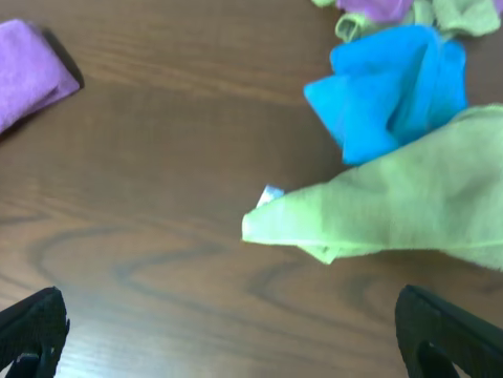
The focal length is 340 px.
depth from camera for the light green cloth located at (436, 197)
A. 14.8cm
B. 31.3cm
B
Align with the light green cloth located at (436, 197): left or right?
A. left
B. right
B
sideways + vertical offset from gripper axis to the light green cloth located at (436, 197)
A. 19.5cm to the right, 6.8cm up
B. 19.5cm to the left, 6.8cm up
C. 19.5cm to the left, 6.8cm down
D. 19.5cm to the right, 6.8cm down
D
